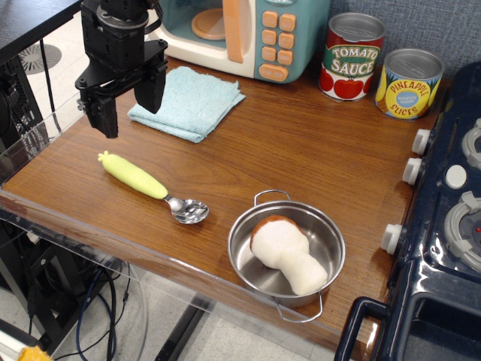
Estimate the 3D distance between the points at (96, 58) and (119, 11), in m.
0.058
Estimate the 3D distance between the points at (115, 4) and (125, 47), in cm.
3.5
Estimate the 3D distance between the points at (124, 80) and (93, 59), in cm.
3.1
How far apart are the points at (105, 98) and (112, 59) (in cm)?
3.3
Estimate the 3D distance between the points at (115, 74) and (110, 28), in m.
0.042
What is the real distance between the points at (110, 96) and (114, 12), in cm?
7.1
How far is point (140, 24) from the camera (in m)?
0.359
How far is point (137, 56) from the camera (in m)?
0.390
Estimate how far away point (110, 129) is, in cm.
40.9
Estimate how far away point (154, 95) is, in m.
0.441
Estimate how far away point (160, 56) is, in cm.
43.3
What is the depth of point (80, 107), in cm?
38.5
